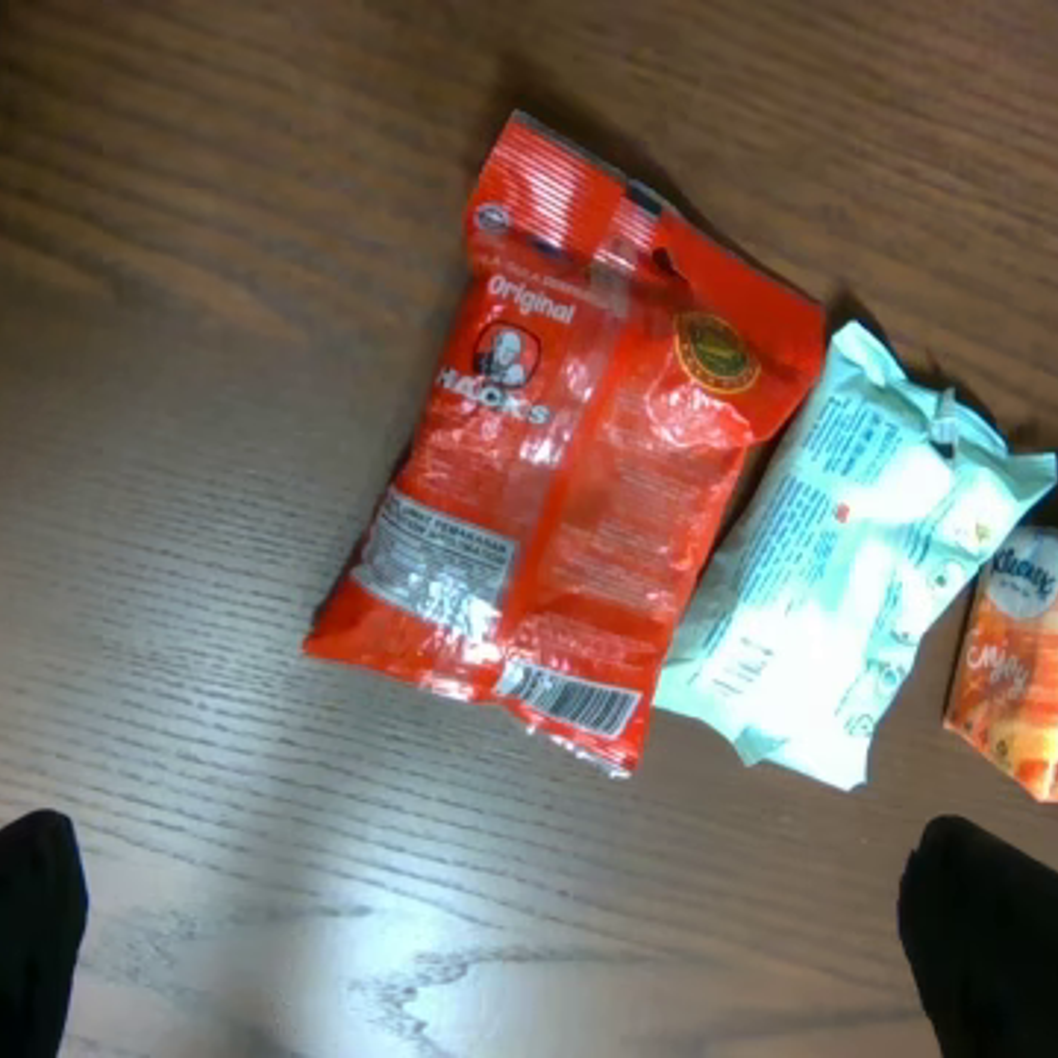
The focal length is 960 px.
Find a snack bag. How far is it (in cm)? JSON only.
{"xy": [633, 351], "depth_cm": 25.8}
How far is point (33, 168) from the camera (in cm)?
26.7
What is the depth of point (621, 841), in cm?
33.0
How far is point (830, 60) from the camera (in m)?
0.278
